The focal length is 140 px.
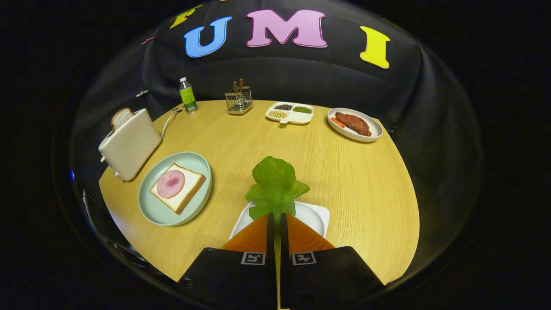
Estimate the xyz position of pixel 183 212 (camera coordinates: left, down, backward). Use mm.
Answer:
(179, 111, -202)

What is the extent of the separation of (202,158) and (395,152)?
541 millimetres

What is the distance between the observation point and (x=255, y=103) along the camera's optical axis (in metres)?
0.567

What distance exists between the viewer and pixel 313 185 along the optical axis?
268 mm

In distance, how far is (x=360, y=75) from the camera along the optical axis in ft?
1.408

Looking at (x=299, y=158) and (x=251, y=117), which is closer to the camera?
(x=299, y=158)

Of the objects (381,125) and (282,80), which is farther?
(282,80)

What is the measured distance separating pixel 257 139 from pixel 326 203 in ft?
0.858

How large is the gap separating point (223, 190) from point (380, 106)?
766 millimetres

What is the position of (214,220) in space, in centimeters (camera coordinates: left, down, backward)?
(11.5, 12.3, -21.2)

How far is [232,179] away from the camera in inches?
11.16

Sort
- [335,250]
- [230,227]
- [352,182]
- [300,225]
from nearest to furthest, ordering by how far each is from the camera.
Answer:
[335,250], [300,225], [230,227], [352,182]

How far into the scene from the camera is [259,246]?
0.081 meters

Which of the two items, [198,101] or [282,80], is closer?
[282,80]

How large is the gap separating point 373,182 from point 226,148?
0.376 meters

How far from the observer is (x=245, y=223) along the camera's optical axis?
20.6cm

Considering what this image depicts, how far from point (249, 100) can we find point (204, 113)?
220 millimetres

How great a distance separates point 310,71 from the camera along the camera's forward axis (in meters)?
0.482

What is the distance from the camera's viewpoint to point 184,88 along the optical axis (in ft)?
1.445

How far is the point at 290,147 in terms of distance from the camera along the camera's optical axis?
1.174 ft

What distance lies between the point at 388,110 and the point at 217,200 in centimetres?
82.8

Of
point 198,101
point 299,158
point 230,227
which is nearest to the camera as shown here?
point 230,227

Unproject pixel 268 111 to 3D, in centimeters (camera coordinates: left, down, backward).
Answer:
(3.8, -19.9, -46.9)
